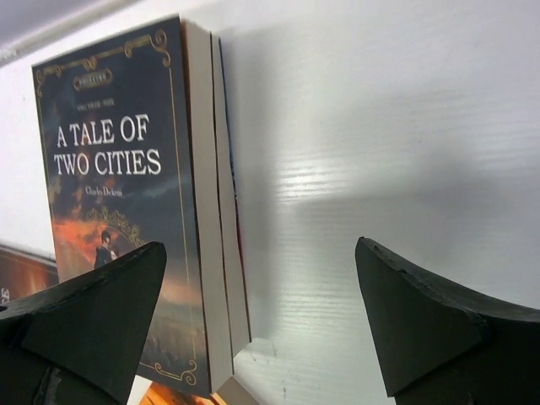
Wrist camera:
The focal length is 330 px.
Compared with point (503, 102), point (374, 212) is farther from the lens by 32 mm.
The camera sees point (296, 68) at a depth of 196 mm.
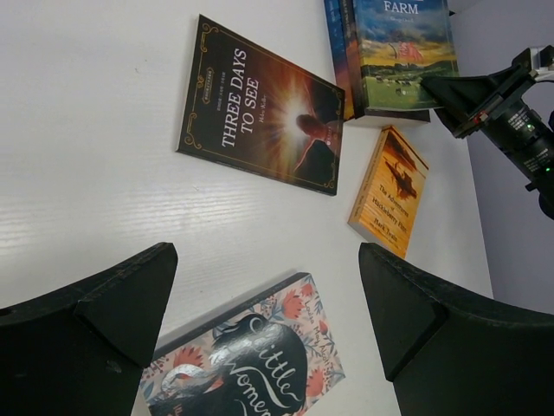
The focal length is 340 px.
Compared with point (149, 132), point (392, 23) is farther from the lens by 142 mm.
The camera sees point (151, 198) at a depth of 302 mm.
